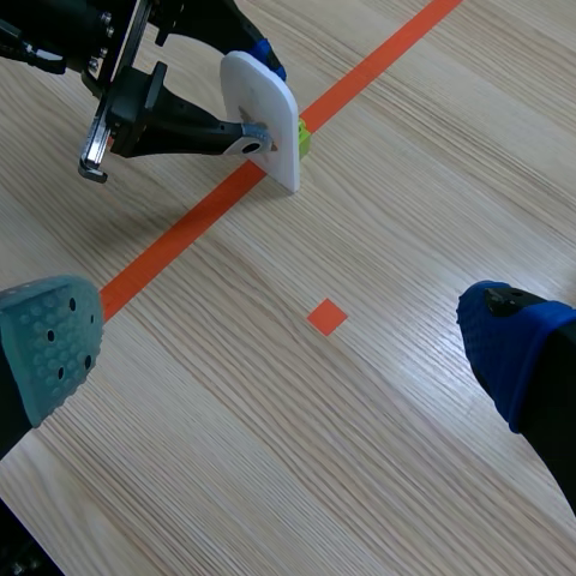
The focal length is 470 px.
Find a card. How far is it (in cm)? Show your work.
Pixel: (265, 111)
Edges: (231, 53), (299, 180)
Span in the image = √((299 − 231)² + (180 − 53)²) = 144 px
Actual span ≈ 9.3 cm
Distance = focal length × actual span / span in the image = 470 × 9.3 / 144 = 30.4 cm
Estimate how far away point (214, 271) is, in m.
0.32
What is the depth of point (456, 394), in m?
0.30
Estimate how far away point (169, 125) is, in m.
0.25
